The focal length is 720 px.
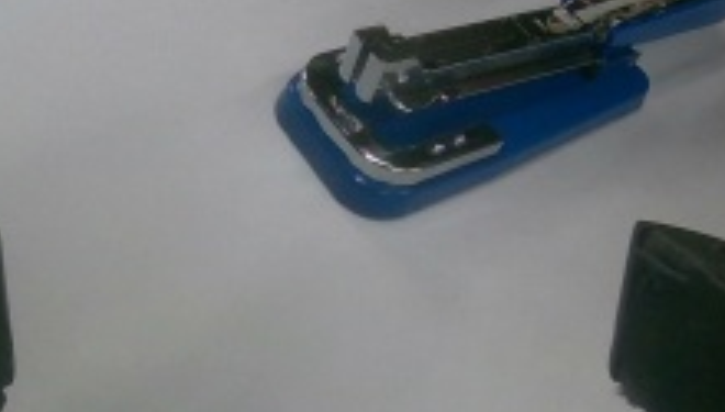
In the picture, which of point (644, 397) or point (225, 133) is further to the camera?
point (225, 133)

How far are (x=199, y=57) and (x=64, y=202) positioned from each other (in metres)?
0.076

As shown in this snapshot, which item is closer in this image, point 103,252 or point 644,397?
point 644,397

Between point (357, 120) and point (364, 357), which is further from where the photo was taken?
point (357, 120)

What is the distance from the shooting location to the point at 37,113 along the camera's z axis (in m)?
0.201

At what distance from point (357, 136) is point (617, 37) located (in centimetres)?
10.4

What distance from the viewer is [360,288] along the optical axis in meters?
0.195

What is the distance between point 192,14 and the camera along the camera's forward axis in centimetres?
24.9

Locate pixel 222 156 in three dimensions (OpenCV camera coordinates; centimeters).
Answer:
(-4.2, -1.5, 21.1)

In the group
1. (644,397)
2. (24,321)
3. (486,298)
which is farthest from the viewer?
(486,298)

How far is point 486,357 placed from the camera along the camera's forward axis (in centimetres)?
19.2

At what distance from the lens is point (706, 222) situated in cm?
25.1

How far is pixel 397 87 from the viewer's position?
20.9 centimetres

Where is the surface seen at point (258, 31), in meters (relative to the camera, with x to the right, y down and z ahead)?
(-0.037, -0.062, 0.253)

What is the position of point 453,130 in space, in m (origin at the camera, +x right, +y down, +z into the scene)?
(0.026, -0.023, 0.222)

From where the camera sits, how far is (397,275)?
0.660 feet

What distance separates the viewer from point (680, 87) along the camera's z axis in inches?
11.78

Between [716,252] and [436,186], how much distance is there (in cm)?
12.8

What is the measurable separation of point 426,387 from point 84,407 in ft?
0.272

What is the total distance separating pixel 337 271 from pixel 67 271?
72 millimetres

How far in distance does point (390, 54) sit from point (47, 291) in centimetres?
11.0

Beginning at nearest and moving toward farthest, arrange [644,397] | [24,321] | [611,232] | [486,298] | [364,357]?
[644,397]
[24,321]
[364,357]
[486,298]
[611,232]

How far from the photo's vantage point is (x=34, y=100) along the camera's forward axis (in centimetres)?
20.3
